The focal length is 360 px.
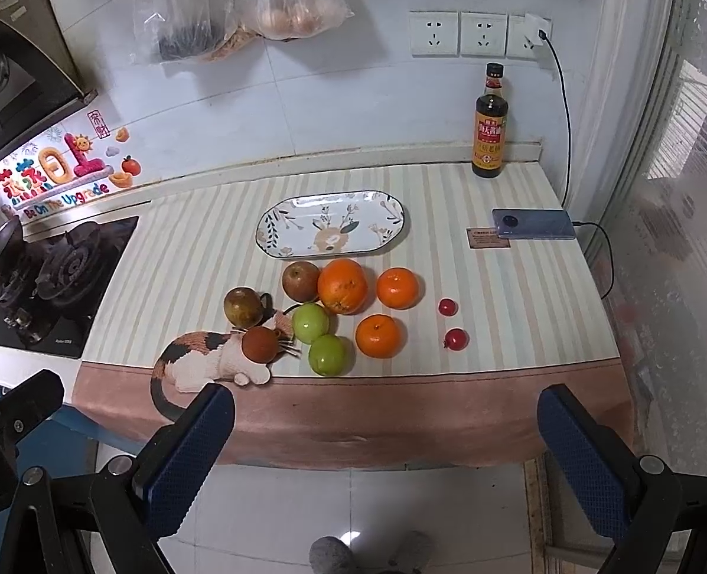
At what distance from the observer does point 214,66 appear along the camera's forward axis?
23.21 inches

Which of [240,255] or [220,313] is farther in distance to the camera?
[240,255]

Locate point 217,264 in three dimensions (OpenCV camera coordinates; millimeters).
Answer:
(-267, -42, 683)

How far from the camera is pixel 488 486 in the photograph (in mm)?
1037

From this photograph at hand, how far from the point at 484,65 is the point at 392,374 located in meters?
0.582

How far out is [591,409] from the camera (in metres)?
0.422

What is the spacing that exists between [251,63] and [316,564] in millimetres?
1350

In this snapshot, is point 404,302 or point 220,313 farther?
point 220,313

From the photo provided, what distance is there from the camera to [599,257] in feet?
2.204

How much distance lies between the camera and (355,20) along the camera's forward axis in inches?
20.45

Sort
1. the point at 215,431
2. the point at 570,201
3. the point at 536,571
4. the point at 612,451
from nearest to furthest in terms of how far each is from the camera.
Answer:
the point at 612,451 < the point at 215,431 < the point at 570,201 < the point at 536,571

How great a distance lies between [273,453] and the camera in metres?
0.549

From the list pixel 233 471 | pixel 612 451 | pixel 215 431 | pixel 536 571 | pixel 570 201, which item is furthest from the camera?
pixel 233 471

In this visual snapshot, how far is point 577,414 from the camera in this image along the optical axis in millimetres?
85

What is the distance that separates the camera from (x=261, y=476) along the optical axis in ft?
3.819

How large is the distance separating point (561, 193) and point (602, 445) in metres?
0.800

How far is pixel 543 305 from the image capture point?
526mm

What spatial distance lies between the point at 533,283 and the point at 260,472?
3.677 feet

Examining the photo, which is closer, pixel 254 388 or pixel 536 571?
pixel 254 388

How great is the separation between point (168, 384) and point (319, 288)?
1.014 feet

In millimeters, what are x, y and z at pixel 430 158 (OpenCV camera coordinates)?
(167, -284, 759)

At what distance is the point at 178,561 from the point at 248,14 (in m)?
1.649

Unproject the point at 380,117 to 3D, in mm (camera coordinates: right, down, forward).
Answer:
(51, -349, 694)
